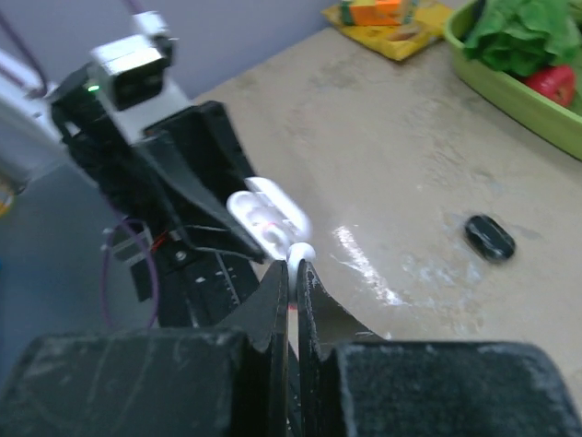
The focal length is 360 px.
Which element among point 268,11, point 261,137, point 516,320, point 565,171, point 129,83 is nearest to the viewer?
point 129,83

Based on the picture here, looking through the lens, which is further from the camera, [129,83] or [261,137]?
[261,137]

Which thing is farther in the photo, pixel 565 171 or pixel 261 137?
pixel 261 137

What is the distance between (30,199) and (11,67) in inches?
15.58

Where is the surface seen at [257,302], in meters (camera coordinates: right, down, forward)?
(-0.009, 0.022, 0.095)

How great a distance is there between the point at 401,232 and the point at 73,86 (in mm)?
399

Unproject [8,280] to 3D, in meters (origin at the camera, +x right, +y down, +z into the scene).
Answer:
(-0.469, 0.103, 0.601)

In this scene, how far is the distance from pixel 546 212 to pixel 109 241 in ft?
2.089

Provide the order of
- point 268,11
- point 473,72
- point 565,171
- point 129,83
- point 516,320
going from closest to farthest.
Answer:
point 129,83 → point 516,320 → point 565,171 → point 473,72 → point 268,11

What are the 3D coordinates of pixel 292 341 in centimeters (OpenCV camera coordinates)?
(0.0, 3.1, 9.1)

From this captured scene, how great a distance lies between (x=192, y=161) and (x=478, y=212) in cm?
37.8

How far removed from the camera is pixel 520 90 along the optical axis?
0.468 meters

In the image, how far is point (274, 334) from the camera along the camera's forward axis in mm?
72

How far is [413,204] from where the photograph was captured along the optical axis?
0.504 metres

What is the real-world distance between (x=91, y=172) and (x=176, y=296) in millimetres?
209

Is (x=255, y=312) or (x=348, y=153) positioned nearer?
(x=255, y=312)

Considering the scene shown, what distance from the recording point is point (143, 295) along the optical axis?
0.524m

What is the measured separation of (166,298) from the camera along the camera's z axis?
0.513m

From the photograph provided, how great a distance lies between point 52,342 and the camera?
0.033 meters

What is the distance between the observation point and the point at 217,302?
496 millimetres

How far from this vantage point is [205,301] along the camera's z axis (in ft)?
1.642

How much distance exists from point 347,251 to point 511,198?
0.229 metres

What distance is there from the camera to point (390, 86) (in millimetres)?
625
